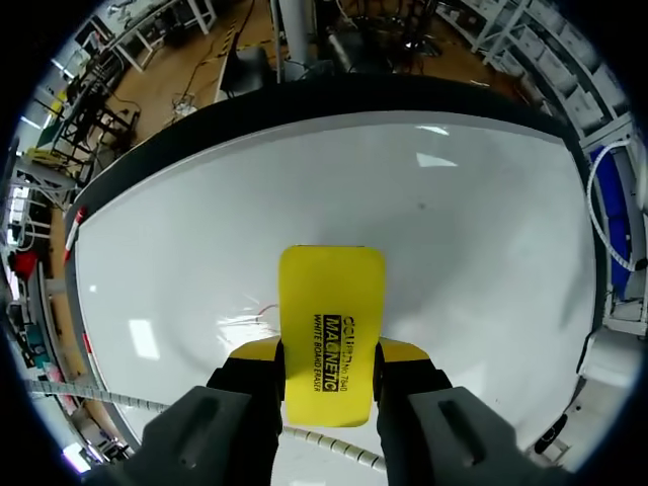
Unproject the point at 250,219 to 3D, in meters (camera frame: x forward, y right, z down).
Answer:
(0.153, -0.060, -0.022)

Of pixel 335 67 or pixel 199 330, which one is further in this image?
pixel 335 67

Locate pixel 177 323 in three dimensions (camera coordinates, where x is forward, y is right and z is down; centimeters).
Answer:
(14.8, -13.6, 6.8)

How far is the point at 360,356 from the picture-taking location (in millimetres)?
90

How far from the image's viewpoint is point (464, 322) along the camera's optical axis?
144 mm

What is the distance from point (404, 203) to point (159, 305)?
0.234 meters

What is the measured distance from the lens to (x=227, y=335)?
14.6 centimetres

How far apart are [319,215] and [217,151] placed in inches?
4.45

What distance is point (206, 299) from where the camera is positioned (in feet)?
0.489

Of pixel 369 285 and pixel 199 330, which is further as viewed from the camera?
pixel 199 330

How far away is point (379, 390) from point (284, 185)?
5.71 inches

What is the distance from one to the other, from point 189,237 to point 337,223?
12.4 centimetres

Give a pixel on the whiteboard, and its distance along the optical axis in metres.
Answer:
(455,253), 0.148 metres

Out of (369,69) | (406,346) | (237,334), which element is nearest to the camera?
(406,346)

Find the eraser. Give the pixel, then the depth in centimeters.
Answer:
(333, 329), 9.0 centimeters

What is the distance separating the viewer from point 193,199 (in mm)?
155

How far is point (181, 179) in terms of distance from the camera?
0.517ft

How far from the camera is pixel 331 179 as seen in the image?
0.154 metres

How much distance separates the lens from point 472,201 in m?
0.151
